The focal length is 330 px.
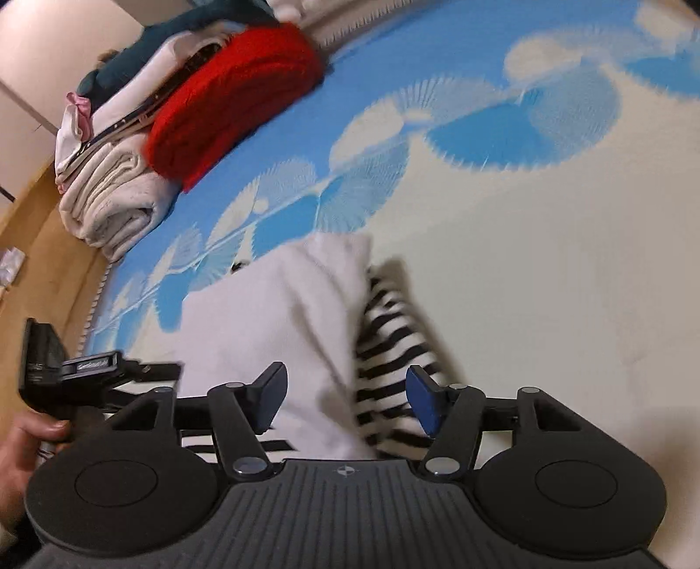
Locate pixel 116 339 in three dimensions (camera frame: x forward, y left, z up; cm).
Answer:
(74.1, 64.8, -12.9)

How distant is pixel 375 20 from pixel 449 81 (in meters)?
0.76

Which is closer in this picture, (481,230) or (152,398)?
(152,398)

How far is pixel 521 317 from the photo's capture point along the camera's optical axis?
22.5 centimetres

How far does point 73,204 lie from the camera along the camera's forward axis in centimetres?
96.3

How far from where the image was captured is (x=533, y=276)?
232mm

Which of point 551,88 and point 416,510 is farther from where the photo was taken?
point 551,88

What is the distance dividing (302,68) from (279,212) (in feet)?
1.57

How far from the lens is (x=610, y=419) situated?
0.15 metres

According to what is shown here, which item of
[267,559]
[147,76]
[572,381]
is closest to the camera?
[267,559]

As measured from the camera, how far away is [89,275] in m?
1.12

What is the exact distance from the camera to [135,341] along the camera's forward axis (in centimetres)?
64.0

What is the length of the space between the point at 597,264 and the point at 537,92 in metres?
0.27

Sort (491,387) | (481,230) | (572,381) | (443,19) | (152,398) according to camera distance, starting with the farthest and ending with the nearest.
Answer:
(443,19)
(481,230)
(491,387)
(572,381)
(152,398)

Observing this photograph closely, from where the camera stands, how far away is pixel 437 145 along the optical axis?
37.1 cm

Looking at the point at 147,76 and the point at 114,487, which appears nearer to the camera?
the point at 114,487

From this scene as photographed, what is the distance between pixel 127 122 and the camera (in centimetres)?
78.8

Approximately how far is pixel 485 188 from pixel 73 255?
1.55 metres

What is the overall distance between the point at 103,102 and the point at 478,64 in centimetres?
121.6

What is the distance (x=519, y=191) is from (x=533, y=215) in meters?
0.03

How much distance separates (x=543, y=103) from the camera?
30.1 centimetres

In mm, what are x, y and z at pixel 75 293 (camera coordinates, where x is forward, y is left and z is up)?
(1037, 1169, 2)

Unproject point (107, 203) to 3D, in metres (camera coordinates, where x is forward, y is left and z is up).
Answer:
(0.907, 0.864, 0.321)
